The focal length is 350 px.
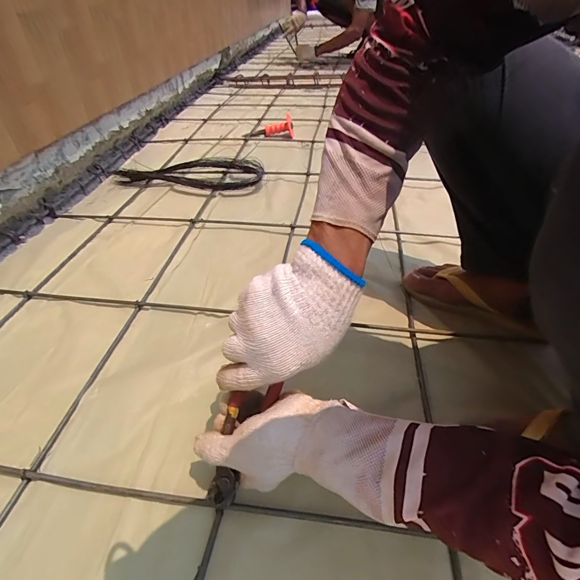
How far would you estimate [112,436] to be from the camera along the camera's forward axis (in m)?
0.431

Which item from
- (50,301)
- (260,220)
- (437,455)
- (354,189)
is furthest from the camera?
(260,220)

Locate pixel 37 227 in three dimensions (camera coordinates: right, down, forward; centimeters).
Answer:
(-59.9, -14.8, 83.1)

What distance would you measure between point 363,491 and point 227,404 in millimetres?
150

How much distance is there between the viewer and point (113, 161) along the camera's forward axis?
1.122 meters

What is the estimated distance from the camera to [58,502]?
0.384 metres

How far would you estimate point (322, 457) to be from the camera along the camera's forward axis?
28.3cm

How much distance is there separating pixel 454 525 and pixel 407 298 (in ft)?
1.403

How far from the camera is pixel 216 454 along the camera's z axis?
32.6 centimetres

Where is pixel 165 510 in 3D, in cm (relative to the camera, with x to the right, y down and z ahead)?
(-13.3, 23.7, 37.6)

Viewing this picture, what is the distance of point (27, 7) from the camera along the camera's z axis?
2.147 feet

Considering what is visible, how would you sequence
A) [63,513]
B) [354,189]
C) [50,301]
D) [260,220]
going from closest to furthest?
[354,189] → [63,513] → [50,301] → [260,220]

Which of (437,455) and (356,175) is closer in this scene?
(437,455)

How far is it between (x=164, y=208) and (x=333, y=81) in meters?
1.620

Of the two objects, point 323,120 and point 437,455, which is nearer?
point 437,455

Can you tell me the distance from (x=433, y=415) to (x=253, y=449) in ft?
0.885

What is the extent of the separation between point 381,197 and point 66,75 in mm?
964

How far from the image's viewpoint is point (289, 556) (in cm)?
34.3

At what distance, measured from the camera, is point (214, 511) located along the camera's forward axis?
0.370m

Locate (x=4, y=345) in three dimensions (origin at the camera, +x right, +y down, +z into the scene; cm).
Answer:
(-44.5, 8.7, 54.7)

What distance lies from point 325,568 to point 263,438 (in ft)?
0.503

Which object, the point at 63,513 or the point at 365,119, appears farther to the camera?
the point at 63,513

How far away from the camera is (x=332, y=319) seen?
0.968ft
